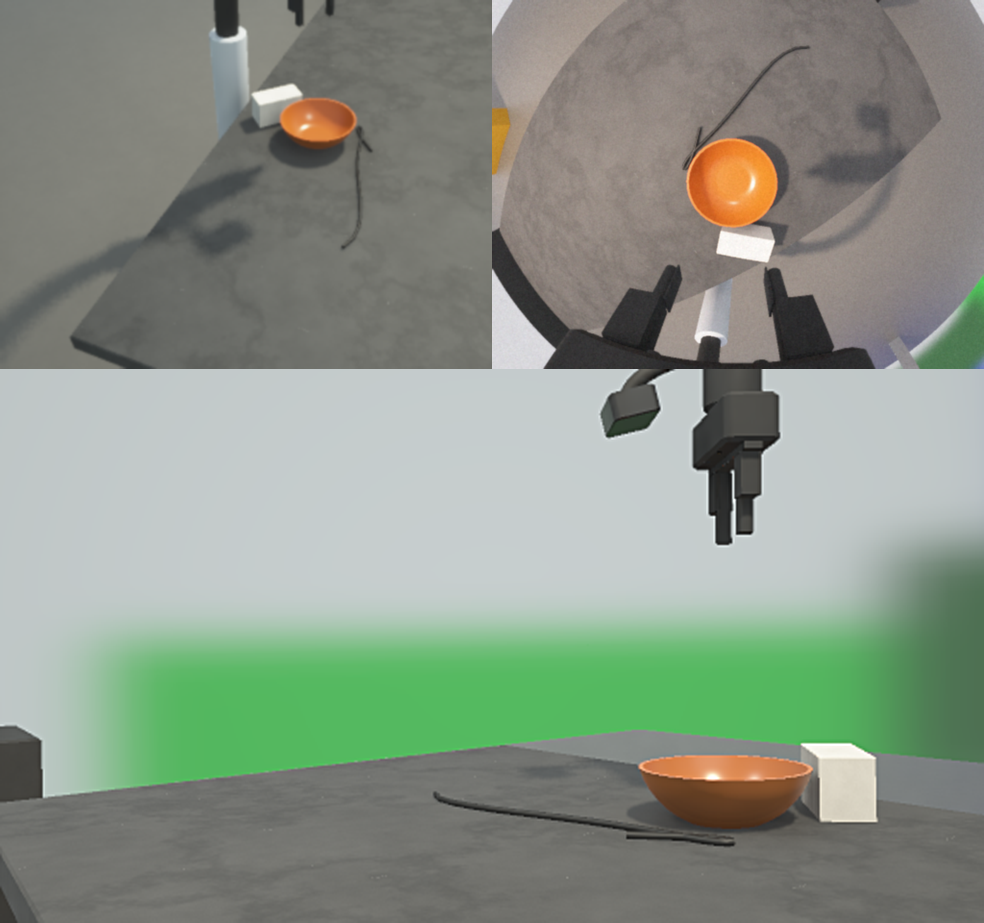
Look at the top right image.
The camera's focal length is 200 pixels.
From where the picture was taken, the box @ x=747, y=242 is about 301 mm away.
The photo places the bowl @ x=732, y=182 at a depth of 331 mm.
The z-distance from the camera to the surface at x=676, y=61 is 289 mm.
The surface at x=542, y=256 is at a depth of 409 mm.
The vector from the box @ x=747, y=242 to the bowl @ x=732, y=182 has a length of 102 mm.
